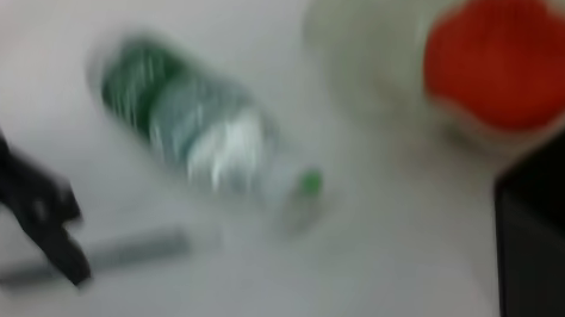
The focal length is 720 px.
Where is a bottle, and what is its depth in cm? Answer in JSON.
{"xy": [200, 122], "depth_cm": 38.7}
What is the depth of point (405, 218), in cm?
37.3
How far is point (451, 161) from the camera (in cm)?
38.8
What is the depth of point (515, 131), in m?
0.34
